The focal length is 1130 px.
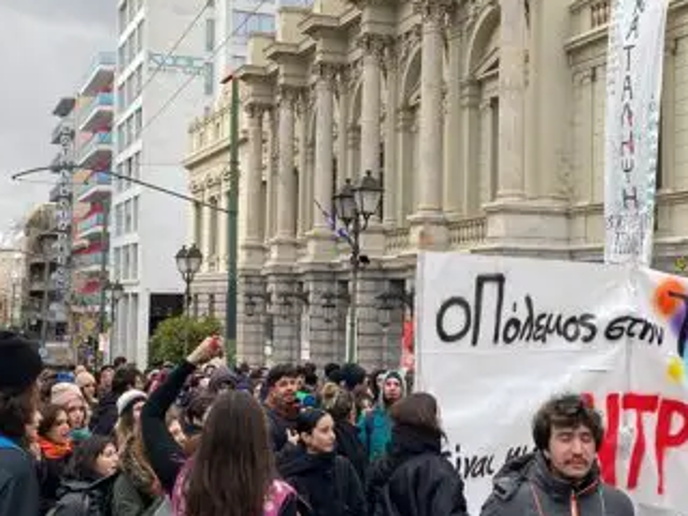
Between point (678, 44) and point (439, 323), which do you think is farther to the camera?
point (678, 44)

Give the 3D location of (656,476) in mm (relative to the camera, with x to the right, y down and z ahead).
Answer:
(1779, 1239, 6435)

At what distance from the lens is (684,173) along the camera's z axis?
20.8m

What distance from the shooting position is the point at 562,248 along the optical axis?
24636 millimetres

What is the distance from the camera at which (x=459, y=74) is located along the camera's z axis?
29.3m

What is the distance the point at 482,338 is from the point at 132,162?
69628 millimetres

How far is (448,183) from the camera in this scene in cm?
2955

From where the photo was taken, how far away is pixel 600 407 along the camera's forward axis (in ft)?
20.9

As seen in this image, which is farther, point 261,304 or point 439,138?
point 261,304

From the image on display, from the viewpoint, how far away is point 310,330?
119 feet

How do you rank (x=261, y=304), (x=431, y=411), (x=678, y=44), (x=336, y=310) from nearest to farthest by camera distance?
(x=431, y=411)
(x=678, y=44)
(x=336, y=310)
(x=261, y=304)

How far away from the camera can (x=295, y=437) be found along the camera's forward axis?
6.37 meters

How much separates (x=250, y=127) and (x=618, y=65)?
2665cm

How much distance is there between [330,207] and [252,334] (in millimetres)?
7615

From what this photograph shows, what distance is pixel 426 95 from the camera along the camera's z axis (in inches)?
1167

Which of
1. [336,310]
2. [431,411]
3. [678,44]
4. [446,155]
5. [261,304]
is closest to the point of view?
[431,411]

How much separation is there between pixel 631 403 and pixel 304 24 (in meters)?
32.4

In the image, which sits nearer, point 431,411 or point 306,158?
point 431,411

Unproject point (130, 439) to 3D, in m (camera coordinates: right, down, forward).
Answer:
(-1.14, 0.97, 6.11)

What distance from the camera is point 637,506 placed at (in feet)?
21.1

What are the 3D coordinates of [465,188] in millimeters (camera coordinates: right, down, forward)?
(3115, -1794, 28938)

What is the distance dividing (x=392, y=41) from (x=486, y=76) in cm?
582

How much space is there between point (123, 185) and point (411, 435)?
73652mm
